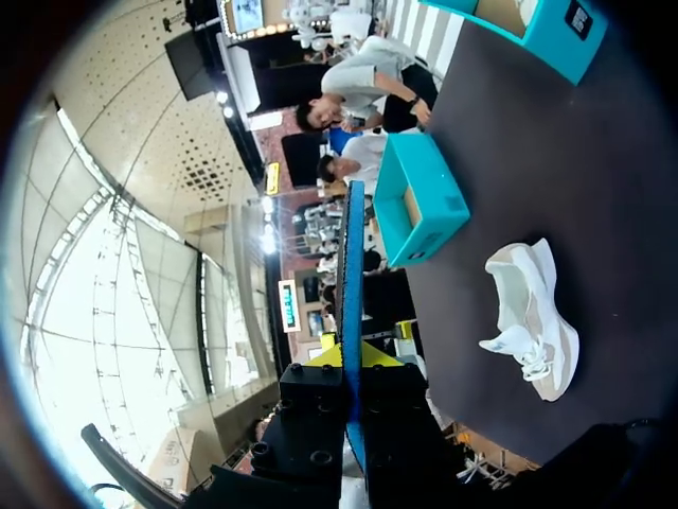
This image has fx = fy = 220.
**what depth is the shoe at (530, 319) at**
Around 0.23 metres.

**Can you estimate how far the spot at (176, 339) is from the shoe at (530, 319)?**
Around 6.10 metres.

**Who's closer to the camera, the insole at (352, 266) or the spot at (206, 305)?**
The insole at (352, 266).

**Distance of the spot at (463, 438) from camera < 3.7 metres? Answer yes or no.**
Yes.

